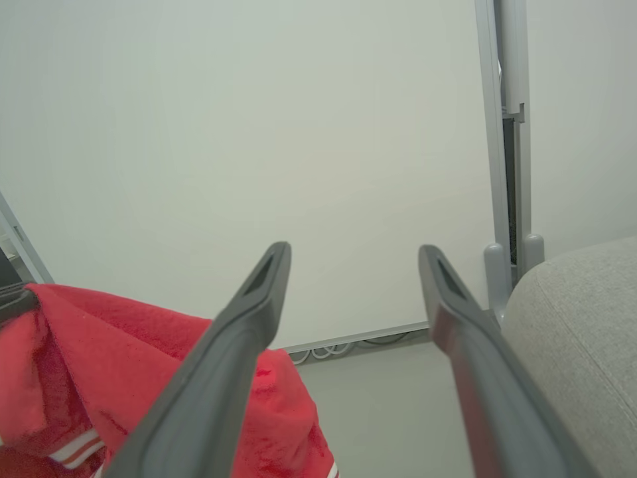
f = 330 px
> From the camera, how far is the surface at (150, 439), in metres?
The camera sees the surface at (150, 439) at a depth of 0.058 m.
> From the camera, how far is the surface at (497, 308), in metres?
The camera sees the surface at (497, 308) at a depth of 0.688 m.
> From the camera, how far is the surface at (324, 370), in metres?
The camera sees the surface at (324, 370) at a depth of 0.812 m.
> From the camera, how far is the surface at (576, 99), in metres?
The camera sees the surface at (576, 99) at a depth of 0.515 m.
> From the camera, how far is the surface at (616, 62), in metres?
The camera sees the surface at (616, 62) at a depth of 0.482 m.
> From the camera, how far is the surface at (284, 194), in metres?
The camera sees the surface at (284, 194) at a depth of 0.647 m.
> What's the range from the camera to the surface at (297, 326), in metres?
The surface at (297, 326) lies at roughly 0.776 m from the camera.
